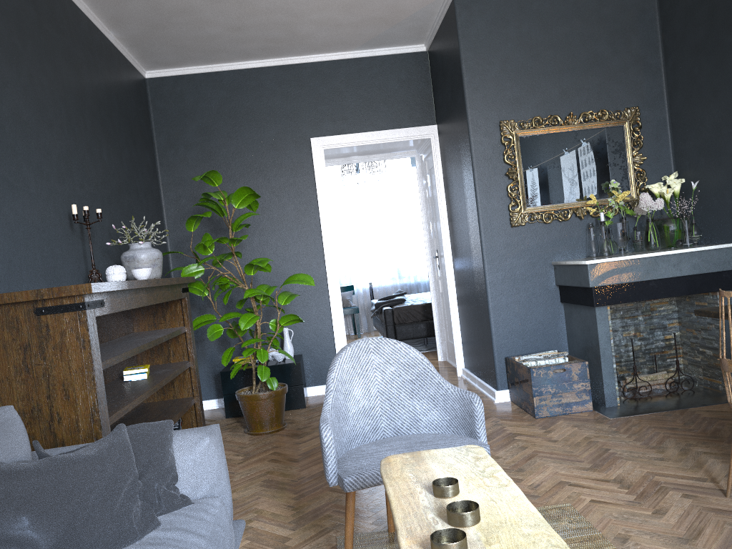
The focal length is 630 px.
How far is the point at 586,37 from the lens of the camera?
4622 millimetres

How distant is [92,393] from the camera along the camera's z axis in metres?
2.43

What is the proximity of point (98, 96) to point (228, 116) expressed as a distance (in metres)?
1.51

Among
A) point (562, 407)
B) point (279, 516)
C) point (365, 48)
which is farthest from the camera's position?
point (365, 48)

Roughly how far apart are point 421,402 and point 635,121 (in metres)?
3.15

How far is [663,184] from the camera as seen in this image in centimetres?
469

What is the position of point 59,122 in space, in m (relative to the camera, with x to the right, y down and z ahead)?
(-1.68, -0.89, 3.48)

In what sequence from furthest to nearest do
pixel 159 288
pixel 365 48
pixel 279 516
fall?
pixel 365 48, pixel 159 288, pixel 279 516

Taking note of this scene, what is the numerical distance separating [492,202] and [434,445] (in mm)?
2619

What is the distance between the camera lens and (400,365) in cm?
262

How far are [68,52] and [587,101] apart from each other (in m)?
3.49

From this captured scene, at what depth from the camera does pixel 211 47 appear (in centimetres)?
513

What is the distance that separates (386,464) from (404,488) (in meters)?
0.22

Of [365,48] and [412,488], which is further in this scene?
[365,48]

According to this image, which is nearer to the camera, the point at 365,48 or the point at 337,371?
the point at 337,371

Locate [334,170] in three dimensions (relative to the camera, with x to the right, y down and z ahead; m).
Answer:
(-0.51, -1.83, 10.18)

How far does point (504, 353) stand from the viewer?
464 cm

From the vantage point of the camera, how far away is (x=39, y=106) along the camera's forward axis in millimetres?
3246

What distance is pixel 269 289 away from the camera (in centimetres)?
460

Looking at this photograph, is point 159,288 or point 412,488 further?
point 159,288

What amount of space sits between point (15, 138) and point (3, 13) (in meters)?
0.60

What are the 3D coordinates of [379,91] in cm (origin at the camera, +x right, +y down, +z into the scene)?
(12, -173, 567)

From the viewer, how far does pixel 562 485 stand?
2.92 m
